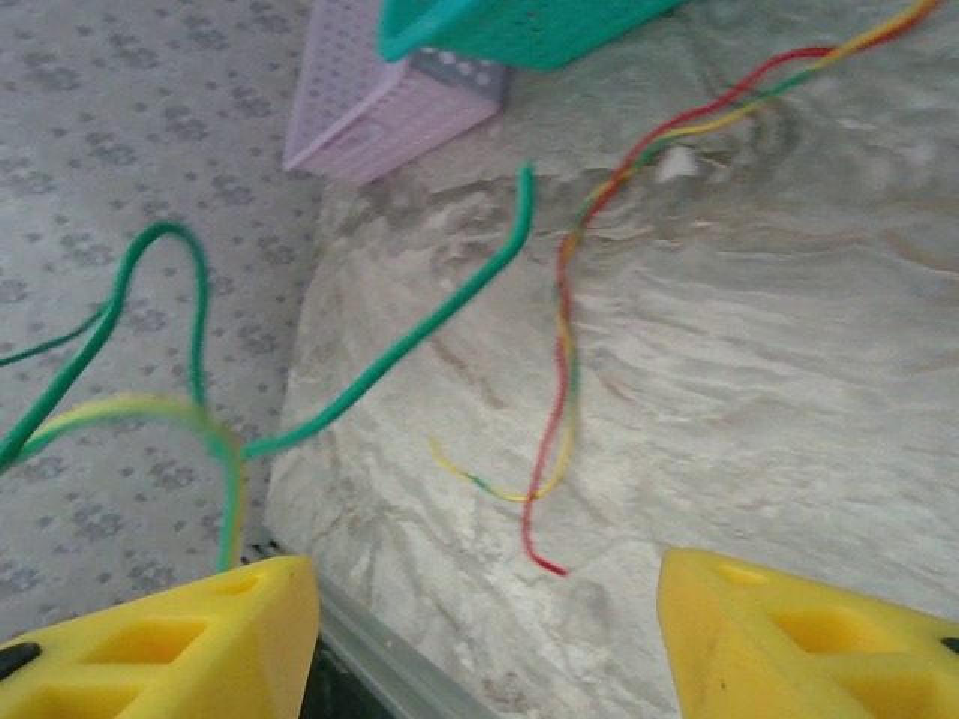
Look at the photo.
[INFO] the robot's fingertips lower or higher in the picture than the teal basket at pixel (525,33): lower
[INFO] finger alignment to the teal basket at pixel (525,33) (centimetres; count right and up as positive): (2.4, 9.8)
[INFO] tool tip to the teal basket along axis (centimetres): 29.8
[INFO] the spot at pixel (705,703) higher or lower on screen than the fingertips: lower
